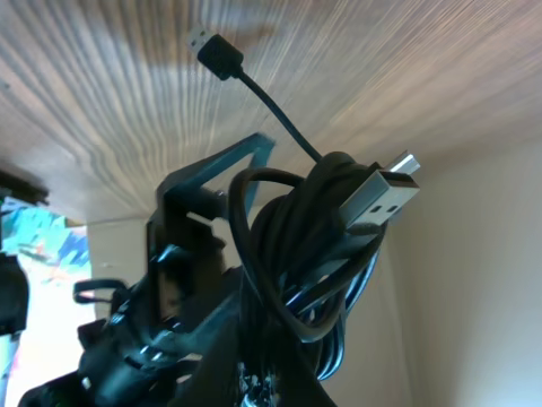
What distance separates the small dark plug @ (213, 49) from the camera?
203mm
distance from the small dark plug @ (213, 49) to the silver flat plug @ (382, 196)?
151mm
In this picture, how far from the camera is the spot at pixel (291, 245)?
94mm
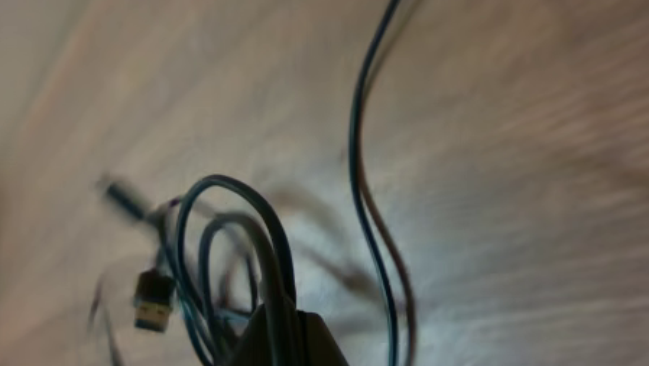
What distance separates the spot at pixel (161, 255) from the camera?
310mm
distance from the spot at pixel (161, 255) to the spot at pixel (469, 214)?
220mm
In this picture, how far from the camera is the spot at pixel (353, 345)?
190mm
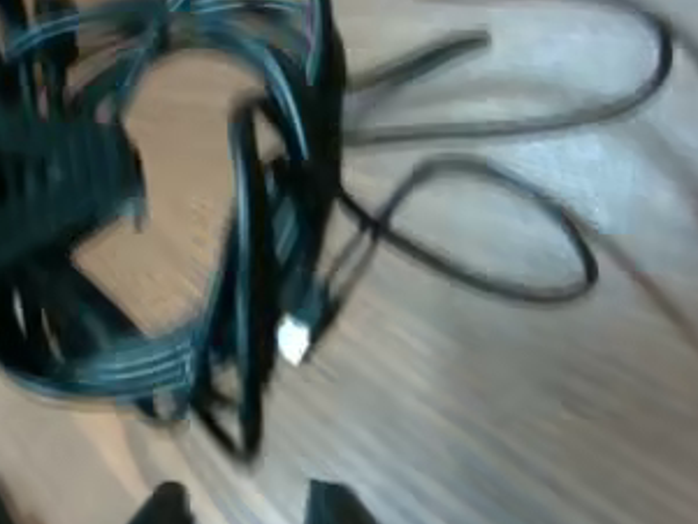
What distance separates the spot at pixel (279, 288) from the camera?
123mm
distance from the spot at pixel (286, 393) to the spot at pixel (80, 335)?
167mm
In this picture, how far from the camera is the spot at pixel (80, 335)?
142mm
